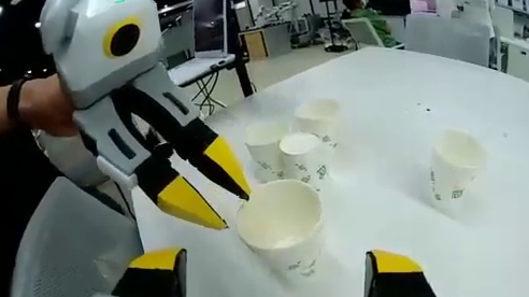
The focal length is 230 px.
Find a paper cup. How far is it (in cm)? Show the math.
Location: (302, 149)
Endpoints: (283, 162), (326, 160)
Apparent size = √((326 - 283)² + (162 - 160)²) = 43 px
Real size ≈ 5.4 cm
Distance from the camera = focal length × real size / apparent size = 230 × 5.4 / 43 = 28.9 cm
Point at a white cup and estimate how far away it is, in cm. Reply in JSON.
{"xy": [281, 216], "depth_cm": 21.3}
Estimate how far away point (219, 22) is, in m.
0.532
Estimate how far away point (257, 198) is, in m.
0.203
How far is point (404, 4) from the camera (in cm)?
299.8
